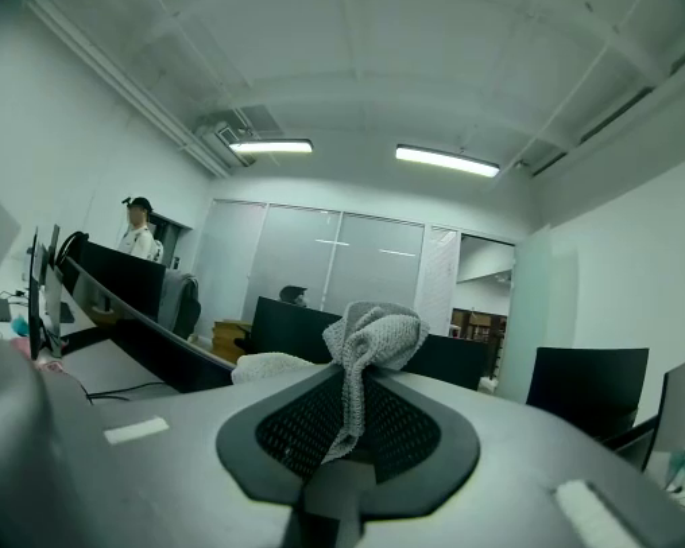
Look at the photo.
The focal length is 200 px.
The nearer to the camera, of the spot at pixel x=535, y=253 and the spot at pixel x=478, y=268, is the spot at pixel x=535, y=253.
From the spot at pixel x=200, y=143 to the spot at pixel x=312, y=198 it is 1.95 metres.
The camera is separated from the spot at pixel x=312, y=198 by 2.86 metres.
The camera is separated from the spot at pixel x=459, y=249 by 2.46 metres.
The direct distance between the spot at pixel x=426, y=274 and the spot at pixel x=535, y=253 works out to 1.41 metres.
